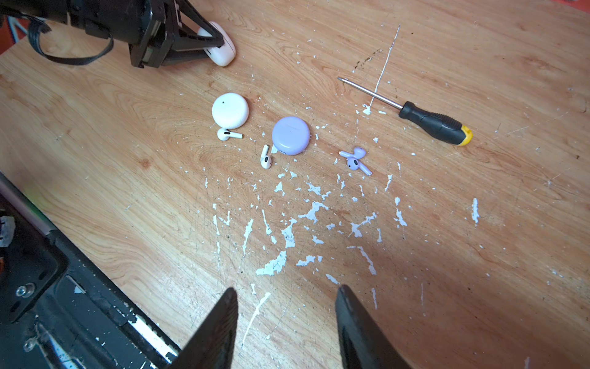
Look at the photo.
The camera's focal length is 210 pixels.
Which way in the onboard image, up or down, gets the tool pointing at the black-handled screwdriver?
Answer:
up
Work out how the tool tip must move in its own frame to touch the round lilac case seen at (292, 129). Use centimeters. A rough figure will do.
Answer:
right 1, up 2, forward 20
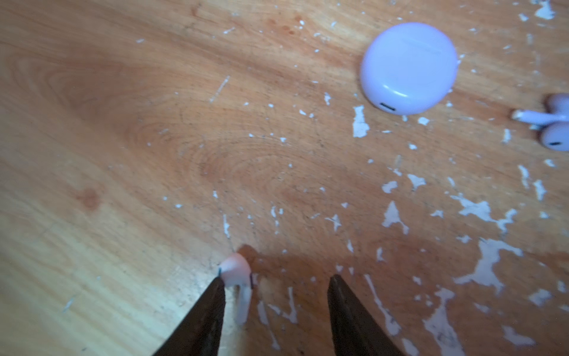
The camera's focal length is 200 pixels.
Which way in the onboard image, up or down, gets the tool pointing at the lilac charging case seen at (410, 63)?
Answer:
up
